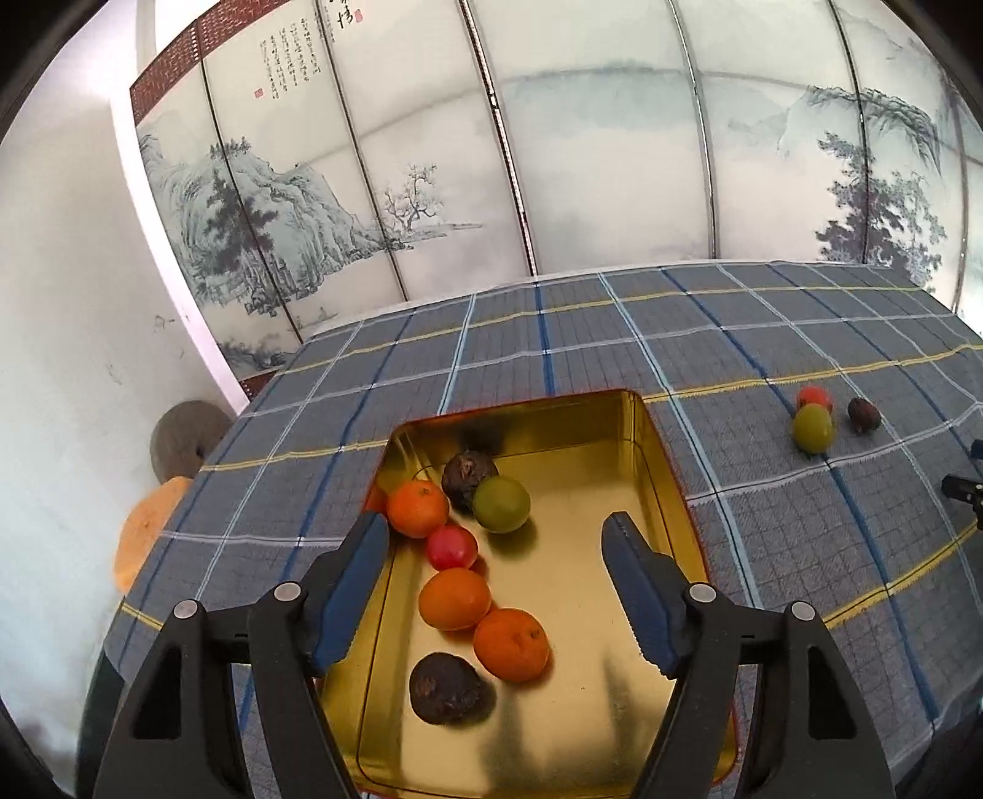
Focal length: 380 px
If the photo is rotated 90 degrees clockwise, which ends up farther right: the red fruit at <452, 547> or the dark wrinkled fruit at <445, 683>?
=> the red fruit
Going from the bottom of the image toward the top, which do you get to later: the red fruit at <452, 547> or the dark wrinkled fruit at <445, 683>?
=> the red fruit
